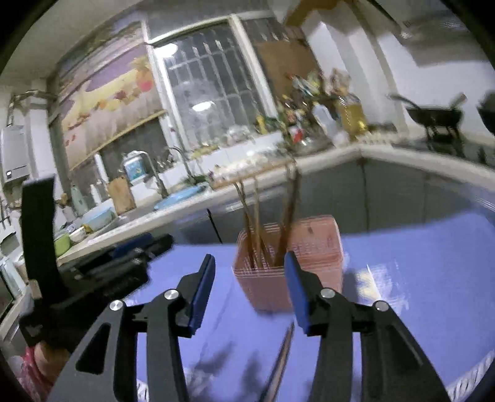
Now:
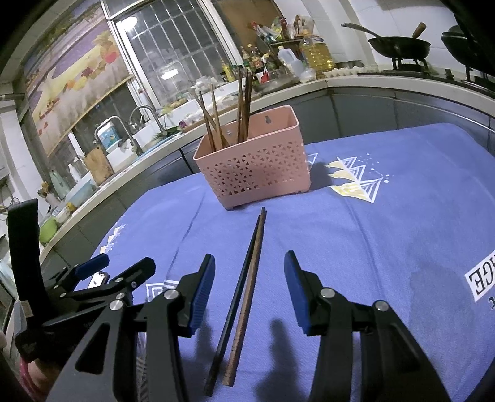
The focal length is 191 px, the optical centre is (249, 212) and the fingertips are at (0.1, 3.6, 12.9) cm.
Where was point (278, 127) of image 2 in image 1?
[318, 239]
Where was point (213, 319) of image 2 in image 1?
out of view
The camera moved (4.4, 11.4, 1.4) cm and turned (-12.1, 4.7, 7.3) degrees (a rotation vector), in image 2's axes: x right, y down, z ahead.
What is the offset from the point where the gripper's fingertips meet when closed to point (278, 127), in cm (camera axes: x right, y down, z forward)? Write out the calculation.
Match in image 1: (318, 239)
Lens distortion: too large to triangulate
Estimated depth ≈ 31.2 cm
Right of the camera ≈ 5.2 cm
Down from the camera ≈ -14.9 cm
From the fingertips = (right, down, depth) - fingertips = (5.2, -14.9, 31.2) - (0.1, 3.6, 12.9) = (5.1, -18.5, 18.3) cm
Between the fingers? no
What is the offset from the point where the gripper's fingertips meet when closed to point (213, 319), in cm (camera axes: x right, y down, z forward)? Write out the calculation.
Match in image 1: out of view, so can't triangulate
Estimated depth ≈ 18.3 cm
Right of the camera ≈ -3.9 cm
Down from the camera ≈ 11.8 cm
From the fingertips = (right, down, depth) - fingertips = (-3.9, 11.8, 18.3) - (0.1, 3.6, 12.9) = (-4.0, 8.2, 5.4) cm
Between the fingers? no
